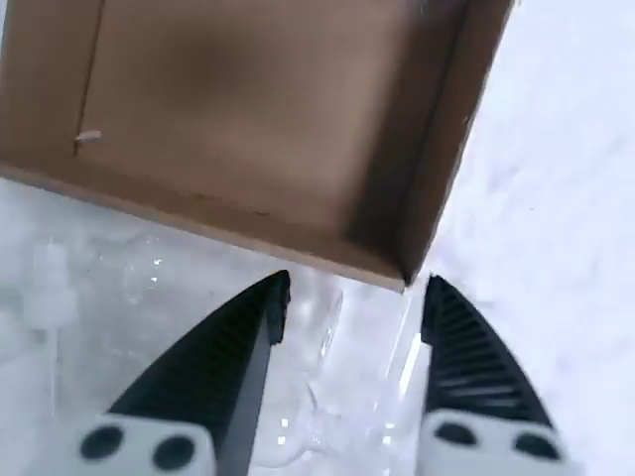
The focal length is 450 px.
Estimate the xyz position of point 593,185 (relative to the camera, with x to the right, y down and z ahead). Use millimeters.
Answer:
(125, -20, 201)

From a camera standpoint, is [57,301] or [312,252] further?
[57,301]

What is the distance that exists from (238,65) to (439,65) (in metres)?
0.09

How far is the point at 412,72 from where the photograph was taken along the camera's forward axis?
201mm

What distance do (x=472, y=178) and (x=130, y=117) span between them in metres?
0.16

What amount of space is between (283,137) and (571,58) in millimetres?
129

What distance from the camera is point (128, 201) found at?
0.530 ft

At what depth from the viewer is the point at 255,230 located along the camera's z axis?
0.581 feet

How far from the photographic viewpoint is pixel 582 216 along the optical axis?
8.00 inches

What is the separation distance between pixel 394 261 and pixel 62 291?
166 millimetres

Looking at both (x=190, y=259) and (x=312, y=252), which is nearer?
(x=312, y=252)

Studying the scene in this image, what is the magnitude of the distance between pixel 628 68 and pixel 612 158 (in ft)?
0.12

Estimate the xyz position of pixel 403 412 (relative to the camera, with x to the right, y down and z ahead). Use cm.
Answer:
(4.6, 9.0, 22.5)

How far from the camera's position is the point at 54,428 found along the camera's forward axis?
24.1 centimetres

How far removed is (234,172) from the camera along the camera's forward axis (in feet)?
0.70

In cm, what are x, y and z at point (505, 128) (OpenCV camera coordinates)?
(8.5, -4.5, 19.9)

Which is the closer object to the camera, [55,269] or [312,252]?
[312,252]

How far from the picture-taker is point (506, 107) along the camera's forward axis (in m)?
0.20

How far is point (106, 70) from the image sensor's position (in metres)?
0.21

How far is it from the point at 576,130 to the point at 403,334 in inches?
4.72

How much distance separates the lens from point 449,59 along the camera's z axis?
0.20m
